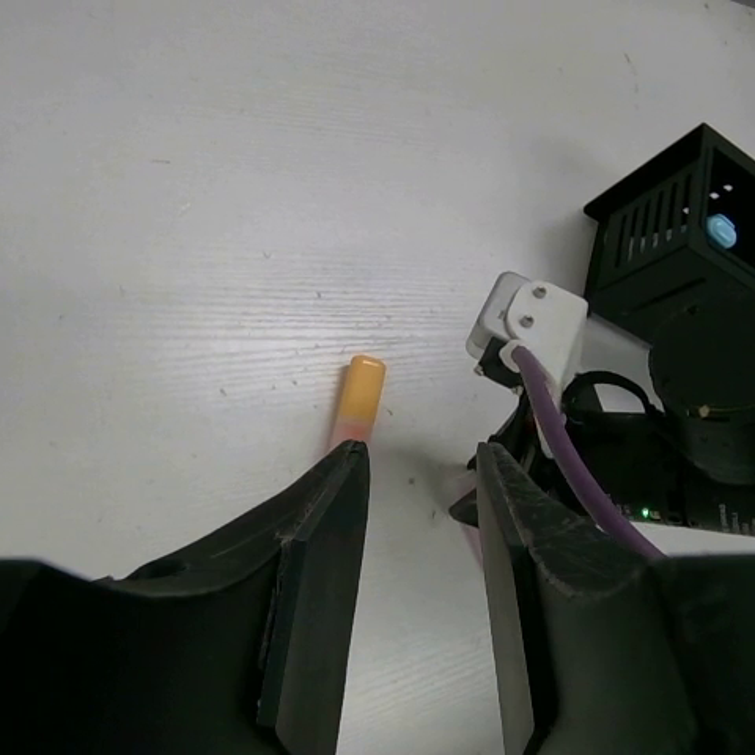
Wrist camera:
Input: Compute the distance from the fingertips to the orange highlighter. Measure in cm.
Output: 24.4 centimetres
